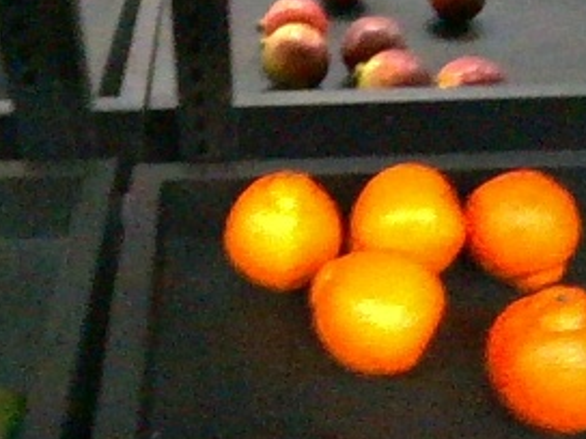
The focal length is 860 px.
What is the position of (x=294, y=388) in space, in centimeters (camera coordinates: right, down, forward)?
(0.1, 11.9, 60.3)

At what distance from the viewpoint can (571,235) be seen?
26.58 inches

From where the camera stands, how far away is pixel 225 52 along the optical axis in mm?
717

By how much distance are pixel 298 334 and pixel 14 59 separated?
1.087 ft

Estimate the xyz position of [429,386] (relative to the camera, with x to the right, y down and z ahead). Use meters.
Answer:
(0.096, 0.117, 0.604)

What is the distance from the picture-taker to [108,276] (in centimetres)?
63.8

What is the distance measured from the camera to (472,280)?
2.301 ft

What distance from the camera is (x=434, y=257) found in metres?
0.66

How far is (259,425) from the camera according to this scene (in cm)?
57.8

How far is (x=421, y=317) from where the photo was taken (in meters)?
0.59

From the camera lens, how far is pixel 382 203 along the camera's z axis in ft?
2.20

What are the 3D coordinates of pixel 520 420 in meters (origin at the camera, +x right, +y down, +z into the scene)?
(0.151, 0.134, 0.573)

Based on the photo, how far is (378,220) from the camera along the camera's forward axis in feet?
2.18
